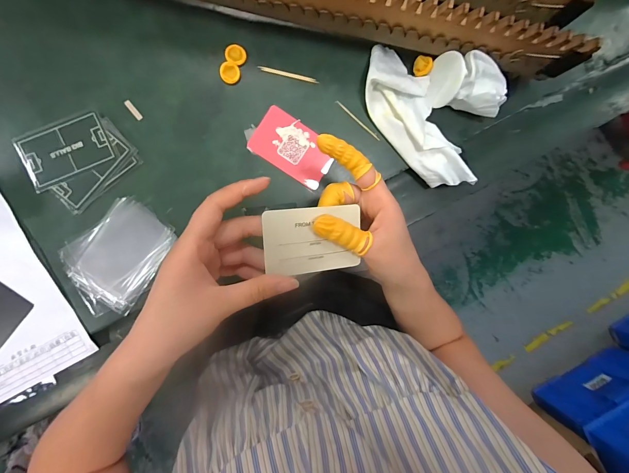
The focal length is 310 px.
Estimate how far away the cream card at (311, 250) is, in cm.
25.2
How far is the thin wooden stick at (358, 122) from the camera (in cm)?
33.6
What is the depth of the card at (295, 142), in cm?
32.9
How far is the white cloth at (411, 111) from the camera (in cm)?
33.0
